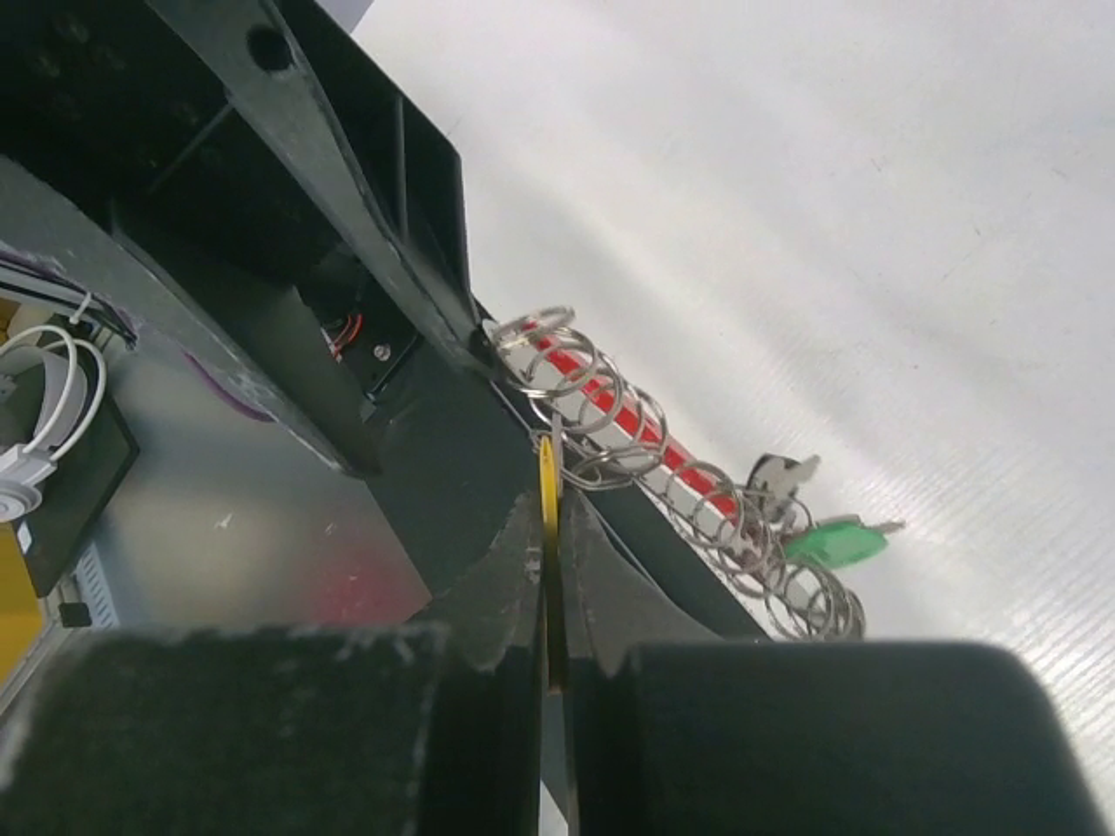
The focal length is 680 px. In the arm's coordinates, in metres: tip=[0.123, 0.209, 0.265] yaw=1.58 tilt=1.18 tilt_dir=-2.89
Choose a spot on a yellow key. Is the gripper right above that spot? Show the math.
Yellow key: at (547, 488)
Spot straight below the gripper: (796, 554)
Error right in the picture ≈ 0.010 m, ignoring height (the point only appears left of the landing spot because of the viewpoint)
Error up in the picture ≈ 0.002 m
Picture right, in the arm's axes = (cos(yaw), sin(yaw)) = (cos(1.58), sin(1.58)) = (-0.009, 1.000)
Picture up, in the arm's axes = (-sin(yaw), cos(yaw)) = (-1.000, -0.009)
Move = error right × picture right + error up × picture up = 0.010 × (-0.009, 1.000) + 0.002 × (-1.000, -0.009) = (-0.002, 0.010) m
Target = tip + move = (0.123, 0.209) + (-0.002, 0.010) = (0.121, 0.219) m
Distance to move = √((-0.002)² + 0.010²) = 0.010 m
Lined up (within 0.02 m)? 0.010 < 0.02, so yes
